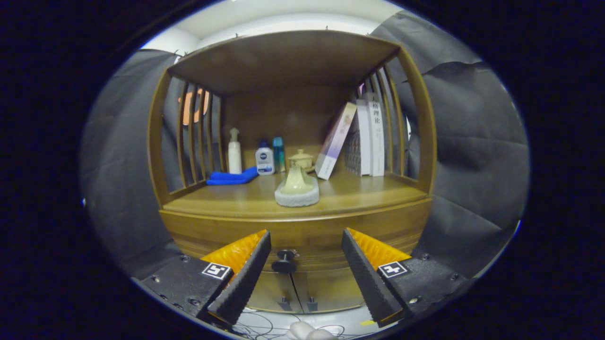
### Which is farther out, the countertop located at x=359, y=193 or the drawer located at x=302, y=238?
countertop

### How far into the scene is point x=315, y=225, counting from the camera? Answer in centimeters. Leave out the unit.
20.3

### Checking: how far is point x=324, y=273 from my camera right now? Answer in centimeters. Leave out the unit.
21.8

